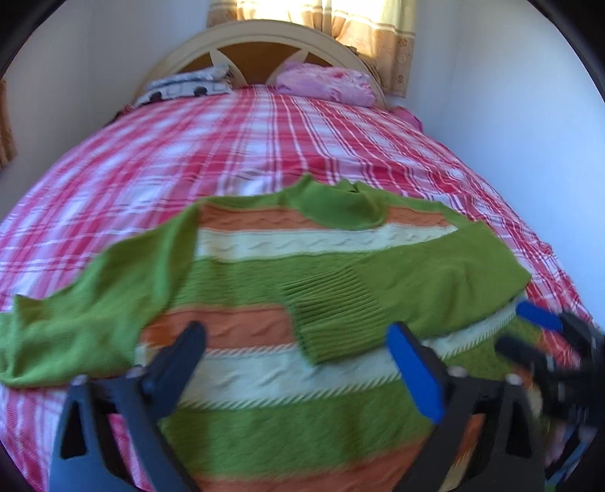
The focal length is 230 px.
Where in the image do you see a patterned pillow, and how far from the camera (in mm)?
(185,87), 943 mm

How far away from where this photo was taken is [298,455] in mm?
101

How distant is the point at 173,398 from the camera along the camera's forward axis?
0.218 feet

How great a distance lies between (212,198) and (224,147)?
0.219 meters

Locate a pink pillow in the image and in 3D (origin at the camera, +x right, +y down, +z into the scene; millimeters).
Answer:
(325, 83), at (165, -942, 985)

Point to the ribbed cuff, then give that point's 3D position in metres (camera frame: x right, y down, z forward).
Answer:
(333,318), at (0.027, 0.044, 0.160)

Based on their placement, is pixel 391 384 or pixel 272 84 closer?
pixel 391 384

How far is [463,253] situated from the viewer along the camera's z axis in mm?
238

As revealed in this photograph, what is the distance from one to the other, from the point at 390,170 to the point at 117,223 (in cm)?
46.3

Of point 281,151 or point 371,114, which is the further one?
point 371,114

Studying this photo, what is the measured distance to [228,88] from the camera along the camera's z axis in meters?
1.041

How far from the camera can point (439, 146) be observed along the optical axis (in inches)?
28.47

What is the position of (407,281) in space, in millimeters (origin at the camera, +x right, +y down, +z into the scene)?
(101, 21, 190)

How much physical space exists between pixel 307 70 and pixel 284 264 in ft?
4.614

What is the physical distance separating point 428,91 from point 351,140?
66.97 inches

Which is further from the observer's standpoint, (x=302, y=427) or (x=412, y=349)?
(x=302, y=427)

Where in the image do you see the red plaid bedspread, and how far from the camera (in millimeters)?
(265, 151), 404 millimeters

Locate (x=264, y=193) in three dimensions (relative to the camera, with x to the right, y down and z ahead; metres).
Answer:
(-0.041, -0.086, 0.299)

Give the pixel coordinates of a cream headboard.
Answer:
(265, 42)

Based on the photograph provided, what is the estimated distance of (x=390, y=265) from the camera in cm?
21.0

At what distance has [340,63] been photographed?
1.152 meters

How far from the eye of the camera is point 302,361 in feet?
0.477
